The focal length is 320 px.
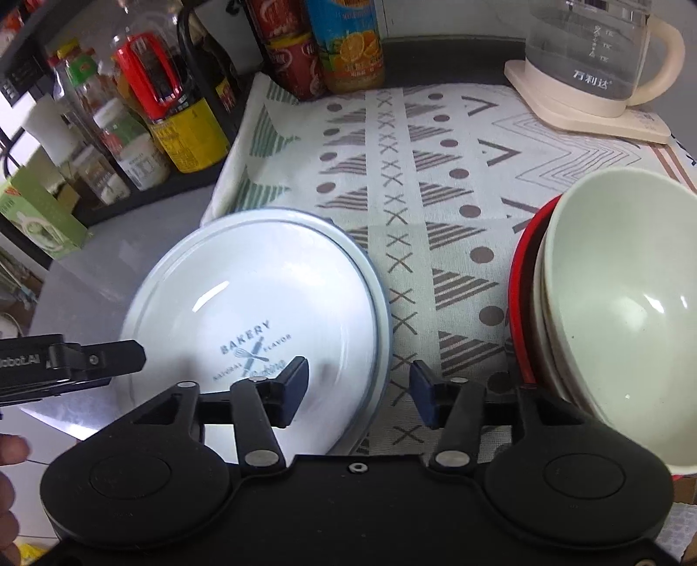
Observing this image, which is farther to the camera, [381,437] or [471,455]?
[381,437]

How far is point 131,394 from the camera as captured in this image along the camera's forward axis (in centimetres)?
15.3

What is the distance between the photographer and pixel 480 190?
249 mm

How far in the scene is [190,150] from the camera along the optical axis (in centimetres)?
27.5

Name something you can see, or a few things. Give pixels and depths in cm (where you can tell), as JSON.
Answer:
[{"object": "glass kettle", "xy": [588, 57]}, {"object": "patterned cloth", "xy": [436, 174], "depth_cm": 26.5}]

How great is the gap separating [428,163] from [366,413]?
225 mm

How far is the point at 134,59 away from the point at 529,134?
387mm

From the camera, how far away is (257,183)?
30.0cm

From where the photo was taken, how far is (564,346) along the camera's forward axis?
9.2cm

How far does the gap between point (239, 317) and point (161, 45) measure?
260 millimetres

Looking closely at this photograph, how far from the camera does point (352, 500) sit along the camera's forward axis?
4.7 cm

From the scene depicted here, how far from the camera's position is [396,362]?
0.640 feet

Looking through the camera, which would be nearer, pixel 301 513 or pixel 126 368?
pixel 301 513

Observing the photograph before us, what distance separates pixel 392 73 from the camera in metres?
0.35

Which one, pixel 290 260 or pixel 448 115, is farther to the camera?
pixel 448 115

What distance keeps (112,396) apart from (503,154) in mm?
429

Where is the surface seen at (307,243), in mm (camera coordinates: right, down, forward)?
(-32, -28, 201)

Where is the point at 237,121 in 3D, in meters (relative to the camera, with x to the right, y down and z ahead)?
(-0.122, -0.166, 0.280)
